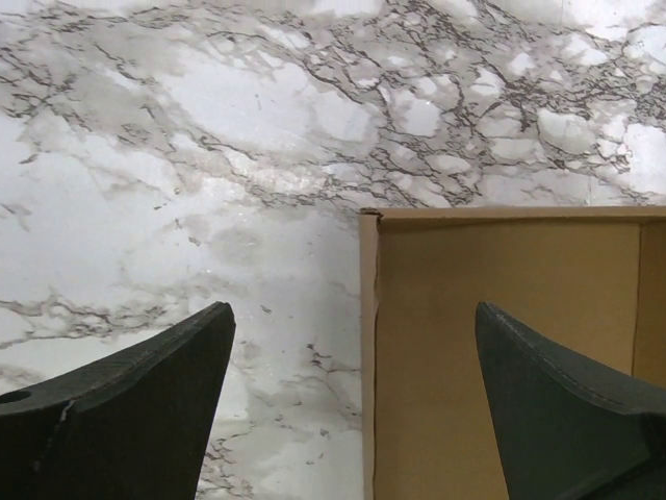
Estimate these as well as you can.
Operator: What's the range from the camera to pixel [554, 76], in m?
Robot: ~0.257 metres
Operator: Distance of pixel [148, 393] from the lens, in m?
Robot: ~0.095 metres
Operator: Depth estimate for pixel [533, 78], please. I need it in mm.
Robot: ~256 millimetres
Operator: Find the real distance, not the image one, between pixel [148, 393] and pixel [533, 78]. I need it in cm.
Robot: ~25.9 centimetres
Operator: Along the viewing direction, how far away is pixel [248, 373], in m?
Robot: ~0.261 metres
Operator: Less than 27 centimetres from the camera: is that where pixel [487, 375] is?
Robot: yes
